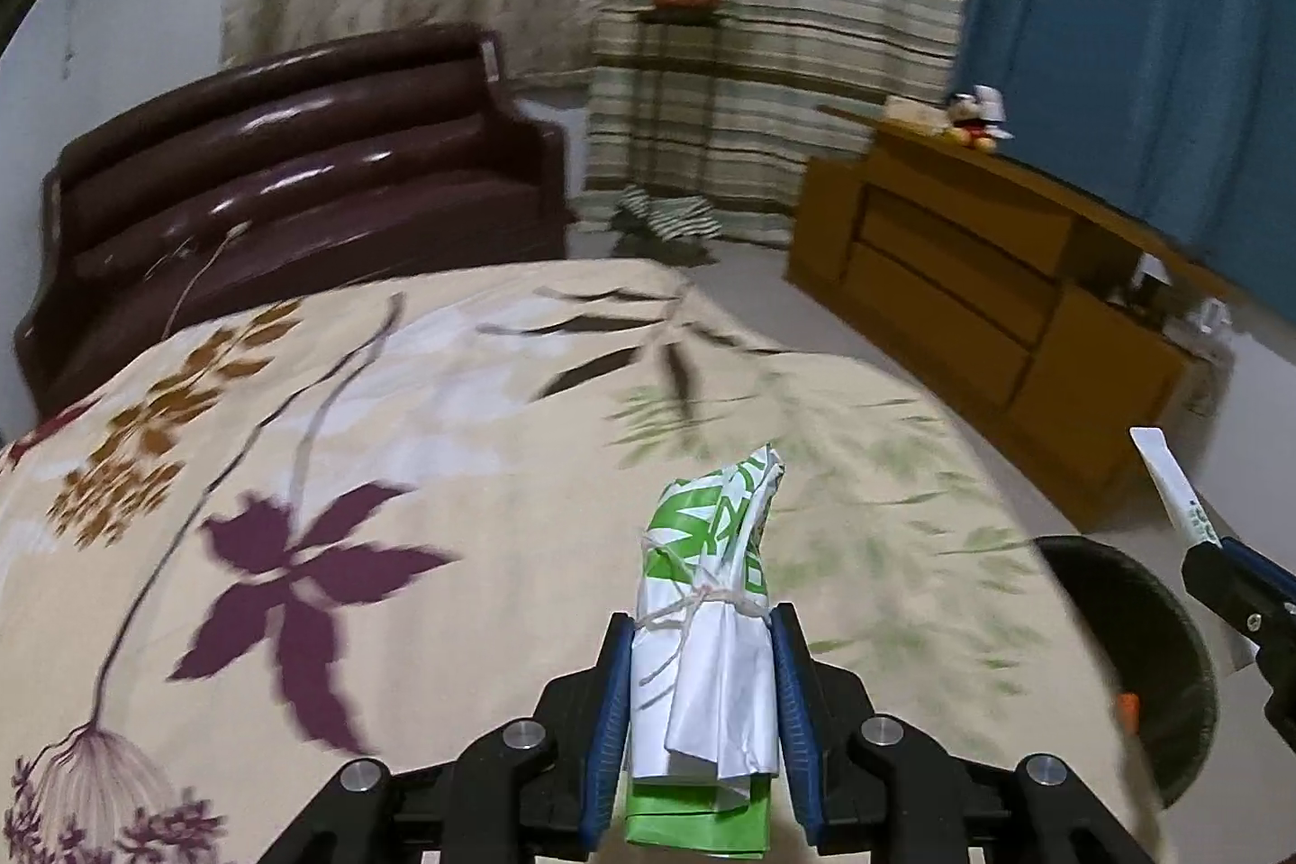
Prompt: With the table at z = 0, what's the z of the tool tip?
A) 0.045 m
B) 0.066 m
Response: A) 0.045 m

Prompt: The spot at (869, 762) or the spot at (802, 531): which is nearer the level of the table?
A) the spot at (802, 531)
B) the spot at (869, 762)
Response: A) the spot at (802, 531)

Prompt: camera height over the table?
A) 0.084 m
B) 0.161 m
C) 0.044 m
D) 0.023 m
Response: B) 0.161 m

